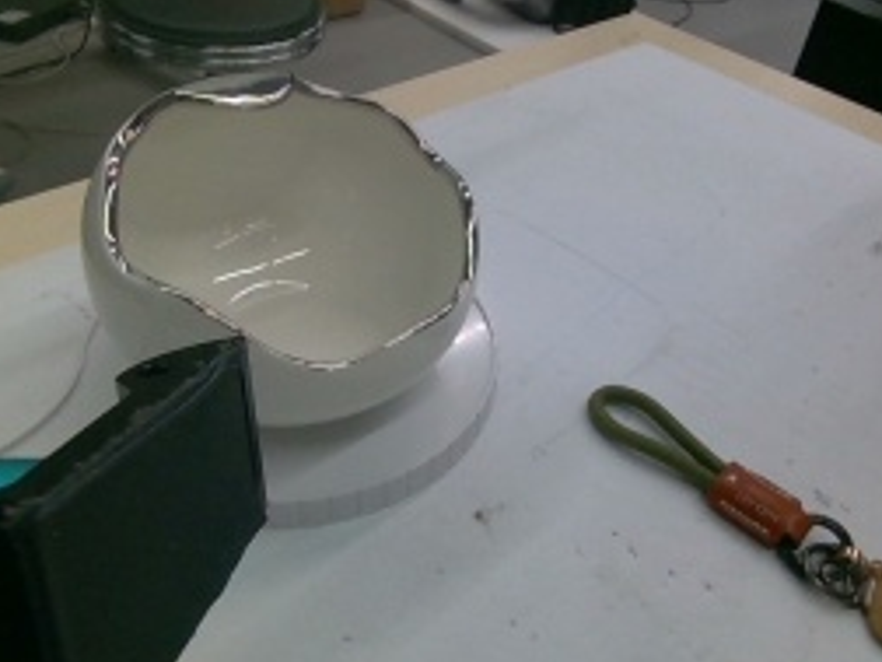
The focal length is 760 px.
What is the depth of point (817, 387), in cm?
37.6
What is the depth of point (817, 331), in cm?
41.0
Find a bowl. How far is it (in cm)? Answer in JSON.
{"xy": [281, 215], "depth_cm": 31.0}
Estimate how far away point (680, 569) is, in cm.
28.5
